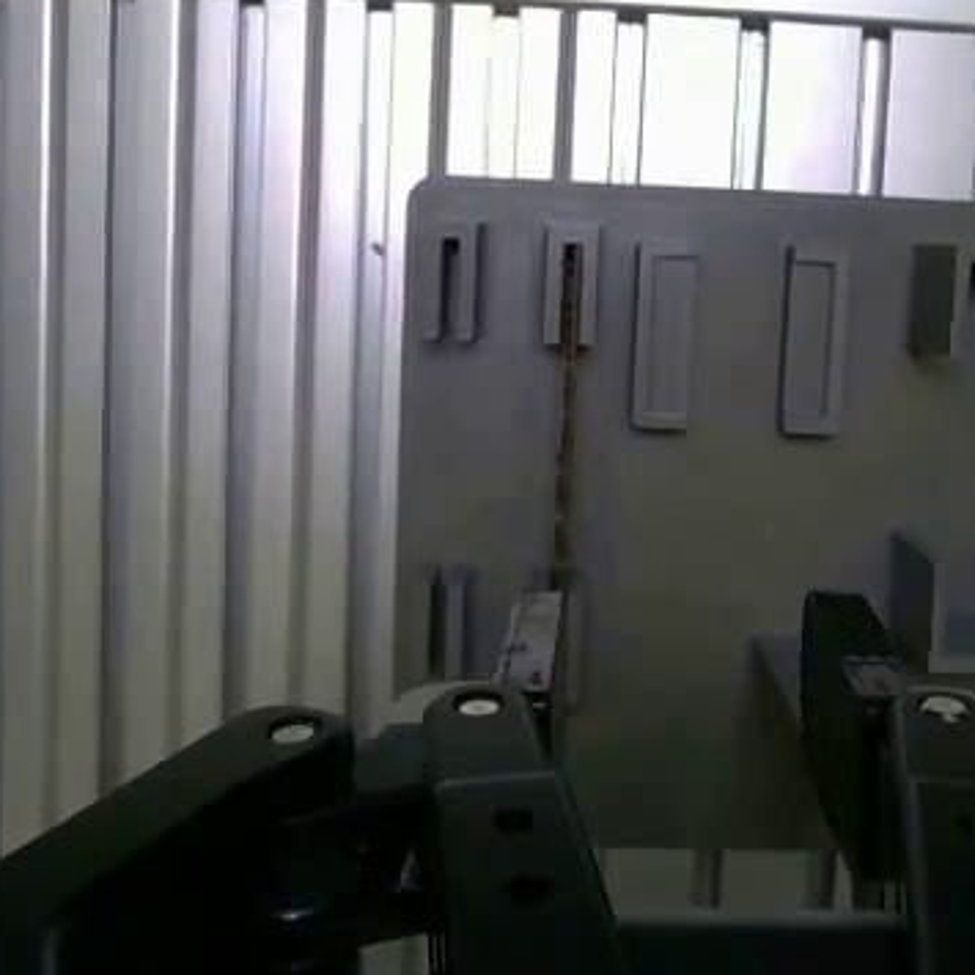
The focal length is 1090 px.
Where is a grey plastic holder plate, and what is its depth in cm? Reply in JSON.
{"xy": [808, 410], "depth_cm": 33.8}
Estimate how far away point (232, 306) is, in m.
0.345
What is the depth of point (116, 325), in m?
0.345
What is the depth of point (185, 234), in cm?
34.3
